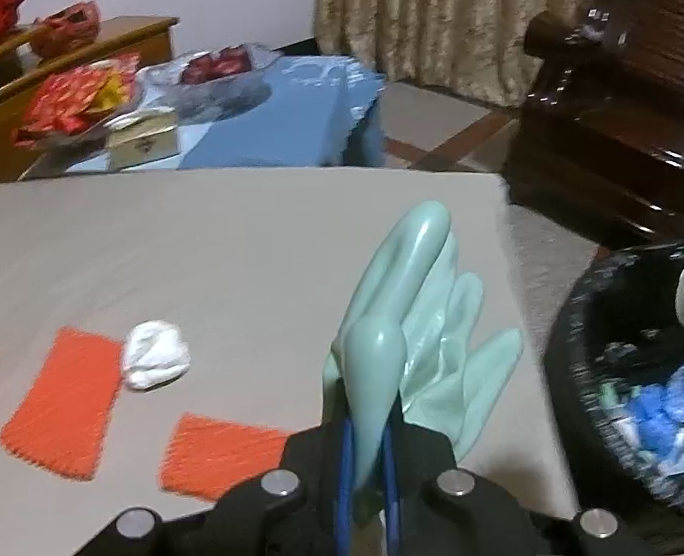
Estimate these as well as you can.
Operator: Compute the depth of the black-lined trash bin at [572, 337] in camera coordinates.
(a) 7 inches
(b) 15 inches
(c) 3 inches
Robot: b
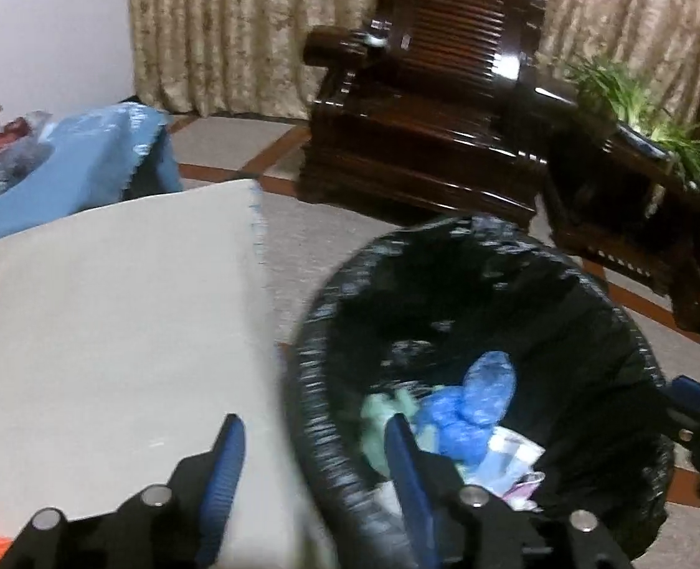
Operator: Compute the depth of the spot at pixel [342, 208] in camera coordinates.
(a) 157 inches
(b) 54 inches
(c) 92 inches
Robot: b
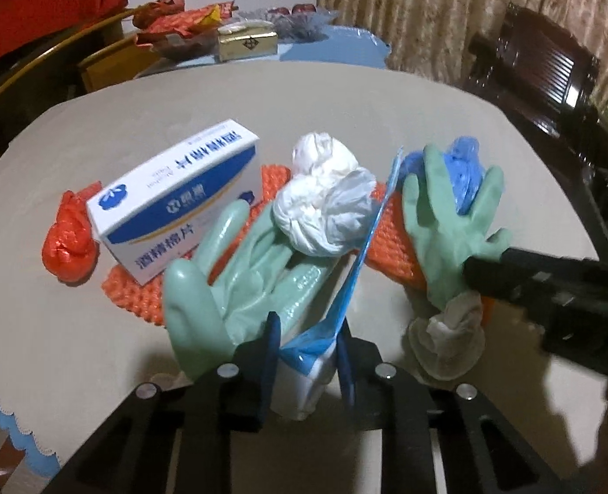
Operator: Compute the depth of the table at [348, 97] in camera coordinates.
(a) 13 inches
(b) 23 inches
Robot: a
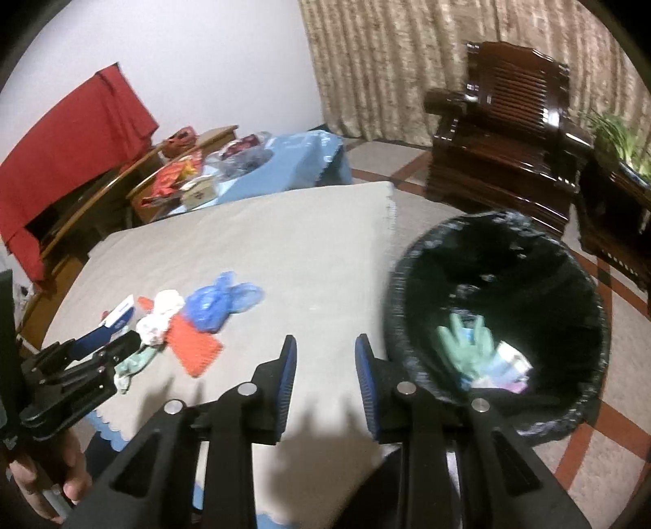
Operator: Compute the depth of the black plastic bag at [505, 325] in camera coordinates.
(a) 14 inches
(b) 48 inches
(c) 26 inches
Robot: a
